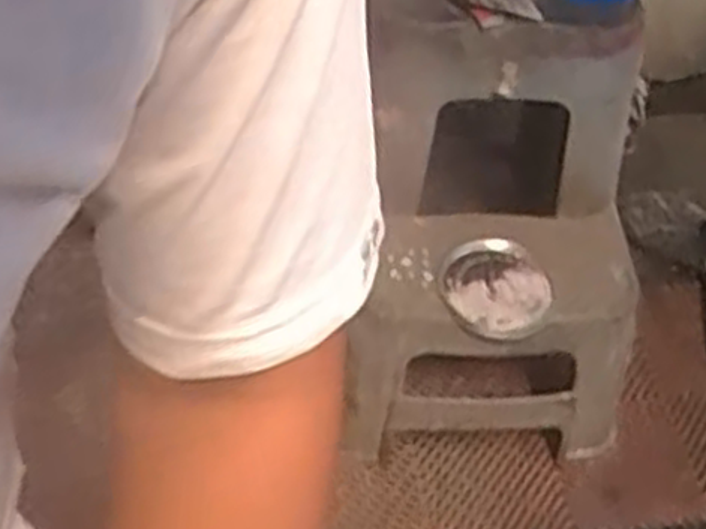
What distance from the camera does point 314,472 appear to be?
1.319ft

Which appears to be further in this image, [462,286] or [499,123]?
[499,123]

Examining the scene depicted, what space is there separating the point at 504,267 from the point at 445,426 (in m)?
0.25

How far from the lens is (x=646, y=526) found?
1.56 m

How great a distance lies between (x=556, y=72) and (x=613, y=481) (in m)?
0.61

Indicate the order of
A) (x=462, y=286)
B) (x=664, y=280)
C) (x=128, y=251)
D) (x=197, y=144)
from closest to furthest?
(x=197, y=144) < (x=128, y=251) < (x=462, y=286) < (x=664, y=280)

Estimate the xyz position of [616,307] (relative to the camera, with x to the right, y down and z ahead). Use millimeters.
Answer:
(335, 55, 1383)

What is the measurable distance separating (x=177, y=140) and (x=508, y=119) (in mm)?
1528

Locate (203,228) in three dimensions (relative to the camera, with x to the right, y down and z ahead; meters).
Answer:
(-0.045, -0.011, 0.332)

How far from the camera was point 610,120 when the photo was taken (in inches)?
55.43

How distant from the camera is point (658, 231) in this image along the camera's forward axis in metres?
1.83

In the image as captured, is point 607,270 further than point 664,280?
No

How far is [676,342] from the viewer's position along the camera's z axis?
1734 millimetres

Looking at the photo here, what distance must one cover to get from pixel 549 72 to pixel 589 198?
0.615 ft

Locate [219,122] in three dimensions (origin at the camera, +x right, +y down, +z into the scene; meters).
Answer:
(-0.038, -0.041, 0.312)

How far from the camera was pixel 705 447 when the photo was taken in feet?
5.34

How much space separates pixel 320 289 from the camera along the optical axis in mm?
378

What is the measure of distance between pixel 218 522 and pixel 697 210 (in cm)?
152.4

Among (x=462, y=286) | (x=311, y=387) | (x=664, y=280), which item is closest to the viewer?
(x=311, y=387)

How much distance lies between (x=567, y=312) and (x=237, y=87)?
1.13m

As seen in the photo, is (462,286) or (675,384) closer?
(462,286)

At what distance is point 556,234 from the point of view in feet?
4.90

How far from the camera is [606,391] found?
4.778 ft
